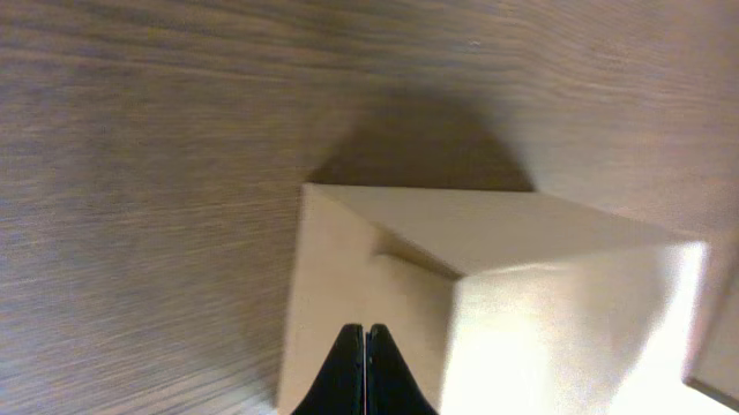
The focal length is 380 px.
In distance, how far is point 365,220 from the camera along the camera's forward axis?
139 mm

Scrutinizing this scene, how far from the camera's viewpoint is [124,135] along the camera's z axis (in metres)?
0.134

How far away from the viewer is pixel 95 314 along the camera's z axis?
0.480ft

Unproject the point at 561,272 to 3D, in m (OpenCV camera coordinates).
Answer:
(0.066, 0.022, 0.129)

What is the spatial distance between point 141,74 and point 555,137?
26.1cm

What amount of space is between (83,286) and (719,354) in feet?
3.311

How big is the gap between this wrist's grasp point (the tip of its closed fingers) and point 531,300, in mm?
59

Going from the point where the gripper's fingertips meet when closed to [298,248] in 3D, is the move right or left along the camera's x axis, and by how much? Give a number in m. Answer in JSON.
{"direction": "left", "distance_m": 0.035}

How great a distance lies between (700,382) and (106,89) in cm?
102.4

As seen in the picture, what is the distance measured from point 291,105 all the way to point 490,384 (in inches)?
5.22

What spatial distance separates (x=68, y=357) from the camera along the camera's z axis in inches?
5.75

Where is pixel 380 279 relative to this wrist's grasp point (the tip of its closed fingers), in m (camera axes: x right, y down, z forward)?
(0.004, -0.009, 0.034)

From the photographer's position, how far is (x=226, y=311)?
0.176 meters

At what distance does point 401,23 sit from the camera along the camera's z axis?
180mm

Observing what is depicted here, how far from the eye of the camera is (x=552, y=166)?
0.284m

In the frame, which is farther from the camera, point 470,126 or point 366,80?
point 470,126

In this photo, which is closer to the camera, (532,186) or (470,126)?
(470,126)

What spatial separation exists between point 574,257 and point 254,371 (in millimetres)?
161

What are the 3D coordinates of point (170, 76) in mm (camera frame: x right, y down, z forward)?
(-74, -49, 137)

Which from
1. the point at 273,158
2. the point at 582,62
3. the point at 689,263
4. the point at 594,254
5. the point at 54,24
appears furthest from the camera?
the point at 582,62

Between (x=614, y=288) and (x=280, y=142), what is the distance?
0.155 m

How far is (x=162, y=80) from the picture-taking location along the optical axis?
136 mm

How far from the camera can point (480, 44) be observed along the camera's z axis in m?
0.211

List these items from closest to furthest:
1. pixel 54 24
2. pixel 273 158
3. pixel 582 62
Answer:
pixel 54 24 < pixel 273 158 < pixel 582 62

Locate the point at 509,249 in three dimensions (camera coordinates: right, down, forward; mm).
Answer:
(48, 14, 130)

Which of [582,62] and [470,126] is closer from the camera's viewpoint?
[470,126]

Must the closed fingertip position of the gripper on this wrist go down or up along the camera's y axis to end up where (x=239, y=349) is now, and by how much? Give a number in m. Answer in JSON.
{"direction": "down", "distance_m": 0.037}
